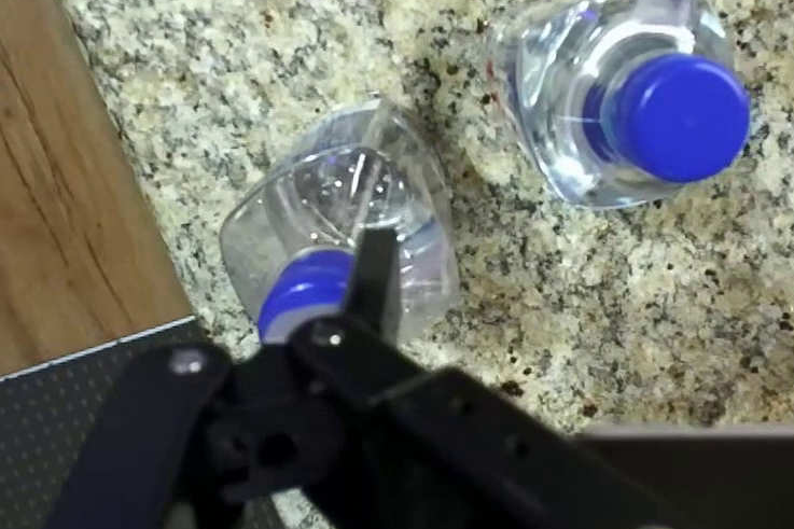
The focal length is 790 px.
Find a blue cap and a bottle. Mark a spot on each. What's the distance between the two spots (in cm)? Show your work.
Blue cap: at (678, 114), depth ≈ 18.6 cm
Bottle: at (621, 95), depth ≈ 19.4 cm
Gap across the image ≈ 1.3 cm
Depth gap = 19.4 − 18.6 = 0.8 cm
Total distance = √(gap across the image² + depth gap²) = √(1.3² + 0.8²) = 1.5 cm
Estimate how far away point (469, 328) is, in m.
0.383
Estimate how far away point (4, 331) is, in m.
1.255
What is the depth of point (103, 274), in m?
1.242
